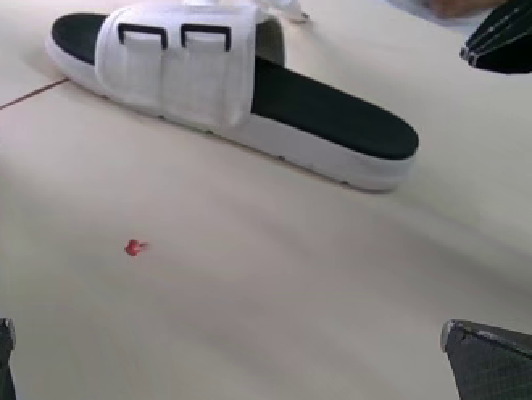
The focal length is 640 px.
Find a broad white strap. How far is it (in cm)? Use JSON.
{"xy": [176, 62], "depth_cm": 38.0}
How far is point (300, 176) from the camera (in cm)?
39.5
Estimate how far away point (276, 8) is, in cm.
45.2
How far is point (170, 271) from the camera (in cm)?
30.3
